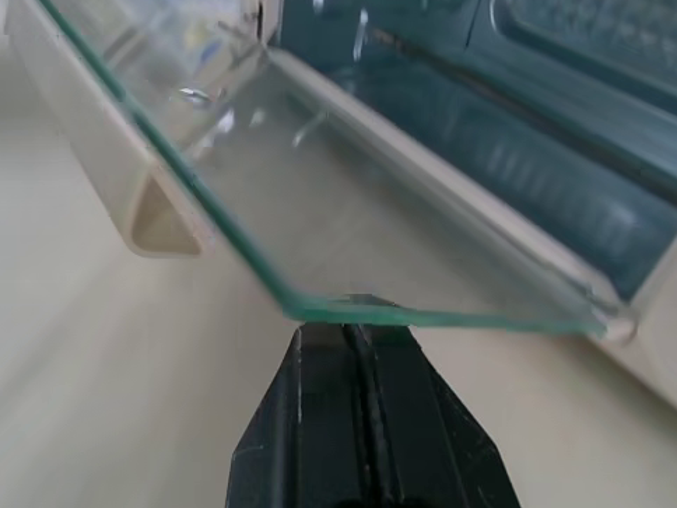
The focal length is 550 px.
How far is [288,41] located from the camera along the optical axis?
31.9cm

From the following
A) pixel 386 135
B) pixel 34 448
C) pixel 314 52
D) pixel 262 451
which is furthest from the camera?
pixel 314 52

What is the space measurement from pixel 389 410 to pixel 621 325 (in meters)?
0.14

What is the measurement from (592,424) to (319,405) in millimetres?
153

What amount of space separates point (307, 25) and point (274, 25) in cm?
2.0

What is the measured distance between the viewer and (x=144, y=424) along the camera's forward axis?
0.16 m

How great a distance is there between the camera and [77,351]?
18.3 cm

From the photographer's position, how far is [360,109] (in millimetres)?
261

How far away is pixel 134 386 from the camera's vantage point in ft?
0.57

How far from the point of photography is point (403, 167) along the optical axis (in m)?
0.23

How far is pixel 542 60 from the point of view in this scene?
35.9 centimetres

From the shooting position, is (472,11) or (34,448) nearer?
(34,448)

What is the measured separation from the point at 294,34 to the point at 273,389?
0.940ft

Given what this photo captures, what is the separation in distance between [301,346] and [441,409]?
2.1cm

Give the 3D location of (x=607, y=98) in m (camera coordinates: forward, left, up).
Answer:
(0.337, -0.160, 0.092)

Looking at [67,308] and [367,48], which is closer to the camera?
[67,308]

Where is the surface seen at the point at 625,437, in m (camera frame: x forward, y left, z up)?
(0.183, -0.096, -0.061)

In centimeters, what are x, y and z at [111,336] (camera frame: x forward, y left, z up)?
(18.9, 7.9, -2.9)

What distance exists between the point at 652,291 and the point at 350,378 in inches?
5.46

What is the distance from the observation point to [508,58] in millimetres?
371

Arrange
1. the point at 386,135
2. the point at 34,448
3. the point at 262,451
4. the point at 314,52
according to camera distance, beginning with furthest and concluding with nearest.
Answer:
the point at 314,52
the point at 386,135
the point at 34,448
the point at 262,451

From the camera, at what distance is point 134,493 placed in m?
0.15

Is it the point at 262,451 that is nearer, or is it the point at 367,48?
the point at 262,451
